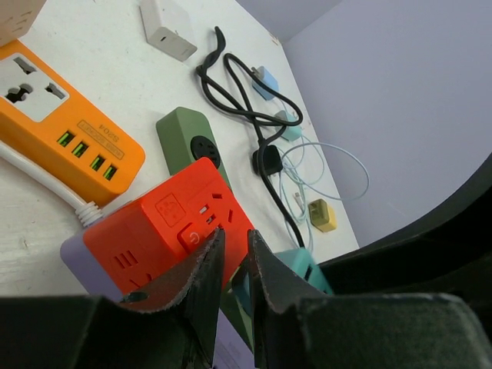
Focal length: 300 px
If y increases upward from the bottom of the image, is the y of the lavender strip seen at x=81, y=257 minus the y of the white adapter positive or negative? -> Negative.
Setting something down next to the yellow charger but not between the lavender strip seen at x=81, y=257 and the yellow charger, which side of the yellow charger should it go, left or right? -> Right.
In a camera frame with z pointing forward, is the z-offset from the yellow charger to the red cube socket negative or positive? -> Negative.
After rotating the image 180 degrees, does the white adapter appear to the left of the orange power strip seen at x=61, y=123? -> Yes.
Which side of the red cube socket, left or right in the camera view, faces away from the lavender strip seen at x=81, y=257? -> Right.
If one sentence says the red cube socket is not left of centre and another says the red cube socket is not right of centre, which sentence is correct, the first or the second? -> The second.
